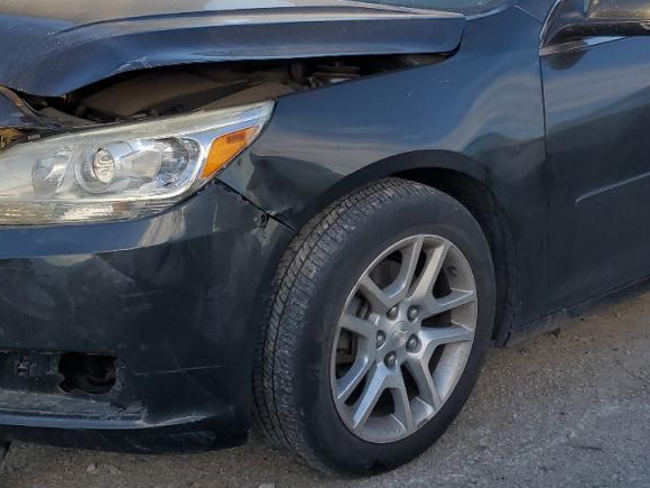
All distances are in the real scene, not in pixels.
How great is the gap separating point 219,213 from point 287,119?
0.97 feet

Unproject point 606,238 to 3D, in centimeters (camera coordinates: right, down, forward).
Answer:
(88, -2, 349)

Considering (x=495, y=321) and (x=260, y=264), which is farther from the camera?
(x=495, y=321)

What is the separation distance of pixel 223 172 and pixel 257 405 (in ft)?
2.07

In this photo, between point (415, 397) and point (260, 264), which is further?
point (415, 397)

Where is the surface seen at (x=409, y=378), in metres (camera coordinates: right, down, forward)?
(0.24, 0.37, 3.18)

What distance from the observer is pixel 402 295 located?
9.96ft

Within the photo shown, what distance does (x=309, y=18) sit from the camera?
2.98m

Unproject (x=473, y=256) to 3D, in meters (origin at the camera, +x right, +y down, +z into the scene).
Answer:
(0.41, 0.03, 3.13)

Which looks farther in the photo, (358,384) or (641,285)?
(641,285)

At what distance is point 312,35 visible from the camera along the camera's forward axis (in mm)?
2881

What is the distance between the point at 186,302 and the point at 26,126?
0.56 metres

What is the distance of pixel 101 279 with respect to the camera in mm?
2579

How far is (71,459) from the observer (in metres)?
3.20

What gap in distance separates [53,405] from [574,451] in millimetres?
1491

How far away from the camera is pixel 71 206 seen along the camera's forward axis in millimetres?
2609

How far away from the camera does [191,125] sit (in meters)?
2.64

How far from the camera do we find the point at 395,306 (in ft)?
9.92

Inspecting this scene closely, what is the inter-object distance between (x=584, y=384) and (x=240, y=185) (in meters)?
1.62

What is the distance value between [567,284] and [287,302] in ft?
3.54

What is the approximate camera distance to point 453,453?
129 inches
